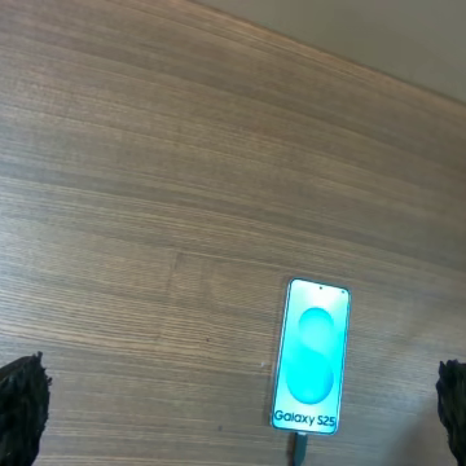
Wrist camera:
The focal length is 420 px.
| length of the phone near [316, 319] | 5.7 inches |
